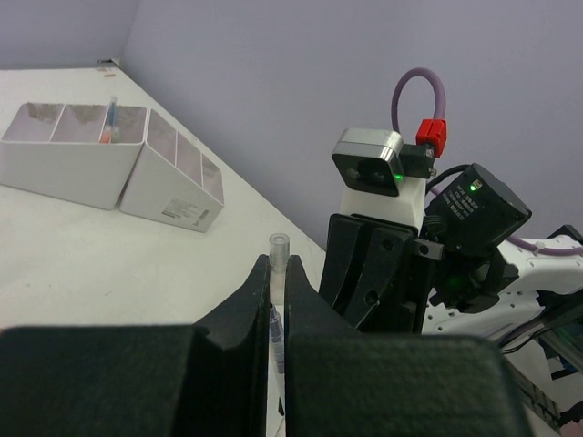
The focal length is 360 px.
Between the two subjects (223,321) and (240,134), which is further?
(240,134)

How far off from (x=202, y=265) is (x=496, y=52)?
585mm

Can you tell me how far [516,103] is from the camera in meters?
0.59

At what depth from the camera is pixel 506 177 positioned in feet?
2.07

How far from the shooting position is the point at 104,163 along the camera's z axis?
45.9 centimetres

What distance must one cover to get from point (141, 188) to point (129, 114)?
10.9cm

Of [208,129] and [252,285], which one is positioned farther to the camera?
[208,129]

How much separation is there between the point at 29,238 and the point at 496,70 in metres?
0.73

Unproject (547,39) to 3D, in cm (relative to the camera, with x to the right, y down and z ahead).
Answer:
(38.7, -28.0, 54.2)

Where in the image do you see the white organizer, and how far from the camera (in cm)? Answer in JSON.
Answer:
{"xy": [73, 168], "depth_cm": 45.5}

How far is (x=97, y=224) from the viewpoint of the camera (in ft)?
1.62

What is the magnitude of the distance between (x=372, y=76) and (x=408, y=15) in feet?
0.37

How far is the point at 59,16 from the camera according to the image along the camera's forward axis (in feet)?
2.13

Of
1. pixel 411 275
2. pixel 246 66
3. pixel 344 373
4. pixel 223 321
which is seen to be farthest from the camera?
pixel 246 66

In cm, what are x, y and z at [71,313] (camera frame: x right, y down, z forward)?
(-25.6, 10.5, 39.9)

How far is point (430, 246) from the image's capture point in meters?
0.22

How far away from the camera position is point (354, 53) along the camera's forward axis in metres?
0.65

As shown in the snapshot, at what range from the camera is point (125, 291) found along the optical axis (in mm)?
453

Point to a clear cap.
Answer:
(279,246)
